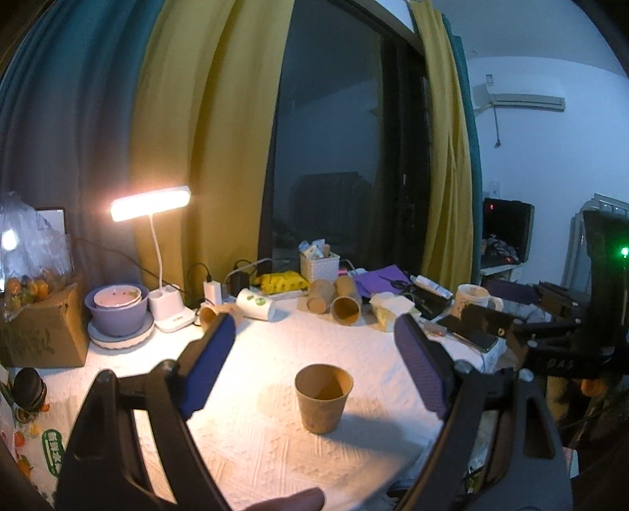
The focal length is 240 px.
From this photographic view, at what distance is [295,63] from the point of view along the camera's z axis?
2.671 feet

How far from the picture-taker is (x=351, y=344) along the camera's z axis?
48.3 centimetres

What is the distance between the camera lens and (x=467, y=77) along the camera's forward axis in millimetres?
992

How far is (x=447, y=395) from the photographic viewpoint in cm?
6.3

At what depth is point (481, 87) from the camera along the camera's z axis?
1463mm

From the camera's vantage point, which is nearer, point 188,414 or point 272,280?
point 188,414

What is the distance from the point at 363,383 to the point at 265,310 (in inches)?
11.13

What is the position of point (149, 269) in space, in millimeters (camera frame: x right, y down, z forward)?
(-396, 34, 481)

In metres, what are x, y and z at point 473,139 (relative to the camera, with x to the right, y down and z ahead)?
(0.899, -0.656, 1.029)

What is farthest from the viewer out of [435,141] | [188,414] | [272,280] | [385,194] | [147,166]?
[385,194]

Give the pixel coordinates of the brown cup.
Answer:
[322,397]

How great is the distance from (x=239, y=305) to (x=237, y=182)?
1.012ft

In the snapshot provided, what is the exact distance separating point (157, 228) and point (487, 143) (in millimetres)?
2456

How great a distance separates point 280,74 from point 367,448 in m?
0.804

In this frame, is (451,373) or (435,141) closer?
(451,373)

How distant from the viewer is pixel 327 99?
3.071ft

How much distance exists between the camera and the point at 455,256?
112.4 cm

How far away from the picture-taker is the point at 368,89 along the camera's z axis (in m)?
1.092
